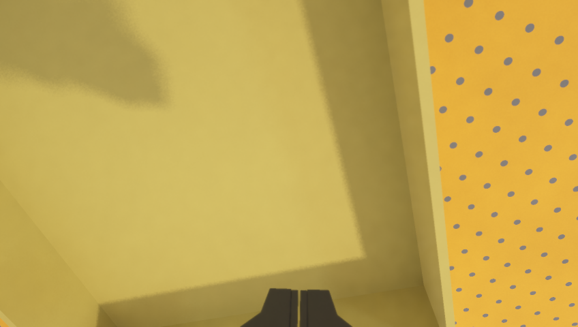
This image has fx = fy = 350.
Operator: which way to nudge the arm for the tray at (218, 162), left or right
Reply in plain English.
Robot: To grasp the tray, the jaws have to slide left.
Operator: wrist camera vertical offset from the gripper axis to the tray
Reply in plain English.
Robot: In the eye-in-hand camera, the up/down gap between the gripper's aim and the tray is 1.1 cm up.
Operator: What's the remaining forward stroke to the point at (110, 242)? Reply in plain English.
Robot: Ignoring sideways offset, the point at (110, 242) is ahead of the fingertips along the gripper's axis by 8.2 cm.
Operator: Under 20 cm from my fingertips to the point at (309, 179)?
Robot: yes
